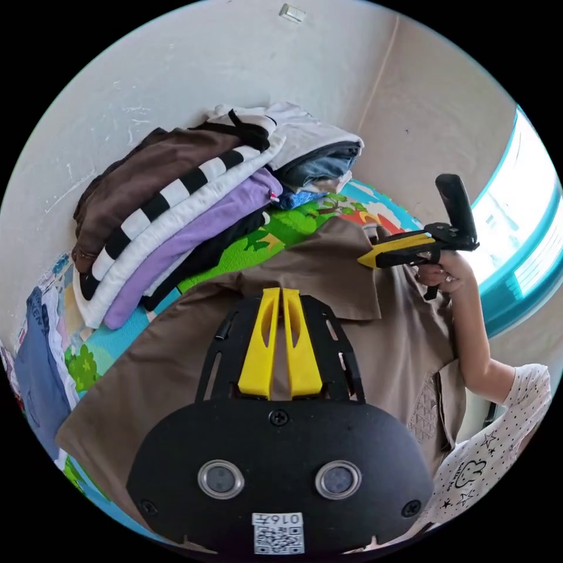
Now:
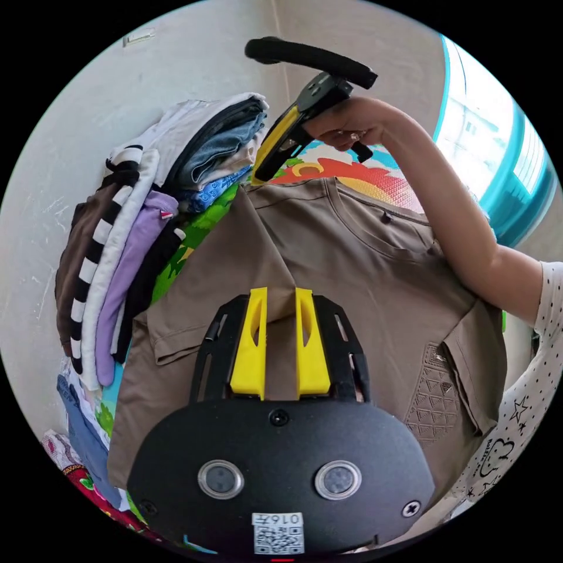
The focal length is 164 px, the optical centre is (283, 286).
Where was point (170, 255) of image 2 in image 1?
[251, 231]
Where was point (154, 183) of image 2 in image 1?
[269, 163]
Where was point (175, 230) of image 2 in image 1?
[263, 213]
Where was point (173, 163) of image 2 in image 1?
[293, 159]
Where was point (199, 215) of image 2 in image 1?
[281, 211]
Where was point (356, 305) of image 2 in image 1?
[394, 326]
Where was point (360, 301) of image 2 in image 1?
[396, 325]
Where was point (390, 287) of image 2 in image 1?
[411, 322]
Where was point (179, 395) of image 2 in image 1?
hidden
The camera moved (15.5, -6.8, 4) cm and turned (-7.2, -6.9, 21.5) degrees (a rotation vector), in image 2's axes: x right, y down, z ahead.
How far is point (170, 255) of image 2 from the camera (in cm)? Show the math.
Same point in image 1: (251, 231)
Lens distortion: too large to triangulate
Depth by eye ~ 29.0 cm
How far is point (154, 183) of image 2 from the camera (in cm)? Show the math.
Same point in image 1: (269, 163)
Lens distortion: too large to triangulate
Depth by eye ~ 22.4 cm
